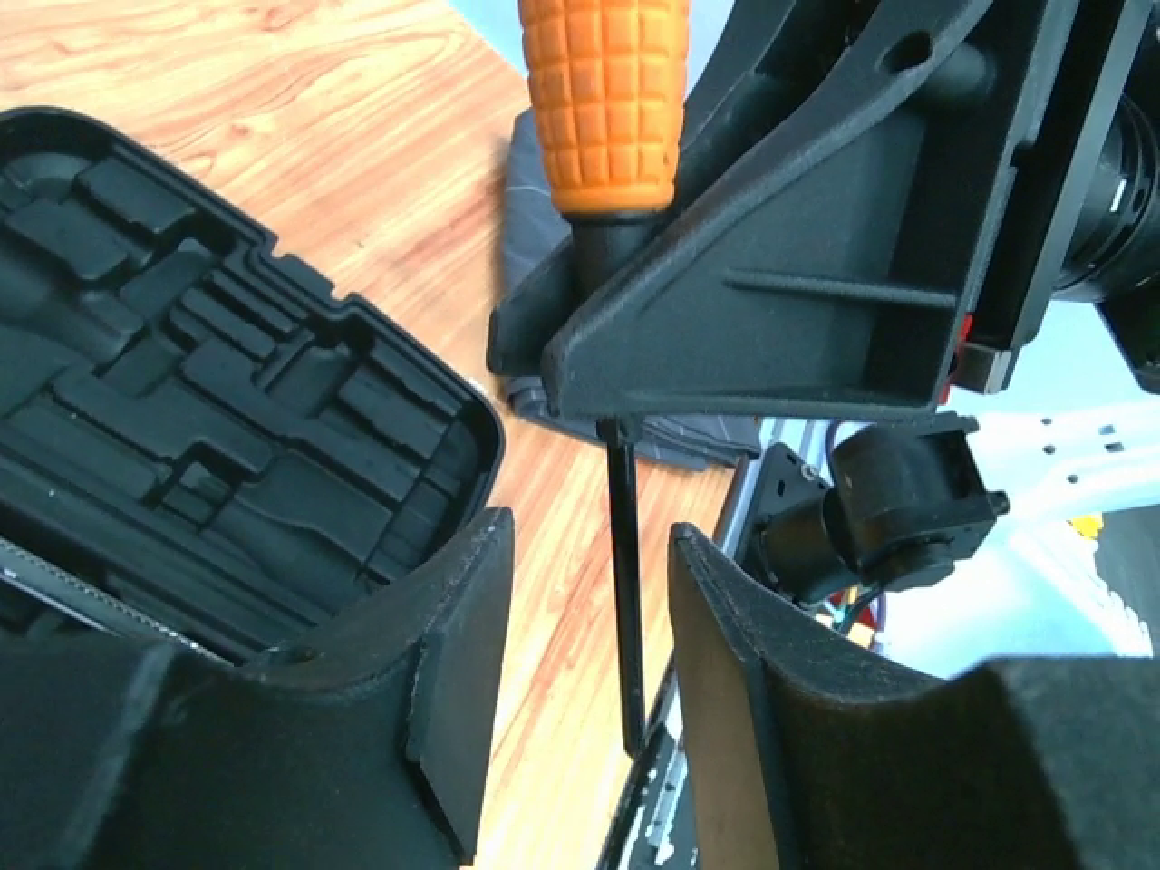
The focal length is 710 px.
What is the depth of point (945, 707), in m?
0.034
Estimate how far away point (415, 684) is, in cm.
6.3
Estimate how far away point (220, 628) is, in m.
0.251
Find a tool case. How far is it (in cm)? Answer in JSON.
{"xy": [236, 452], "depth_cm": 28.4}
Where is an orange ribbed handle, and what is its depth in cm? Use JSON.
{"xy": [606, 58], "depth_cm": 10.0}
